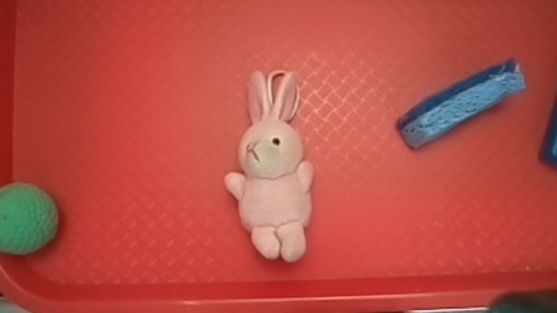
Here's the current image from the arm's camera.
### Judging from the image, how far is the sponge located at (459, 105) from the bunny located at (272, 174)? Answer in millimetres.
About 112 millimetres.

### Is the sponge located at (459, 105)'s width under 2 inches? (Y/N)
Y.

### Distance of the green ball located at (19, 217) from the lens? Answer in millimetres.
About 251 millimetres.

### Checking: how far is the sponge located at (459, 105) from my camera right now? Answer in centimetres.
About 26.2 centimetres.

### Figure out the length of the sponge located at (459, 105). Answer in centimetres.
About 7.4 centimetres.

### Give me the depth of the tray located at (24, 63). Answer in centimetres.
About 28.2 centimetres.

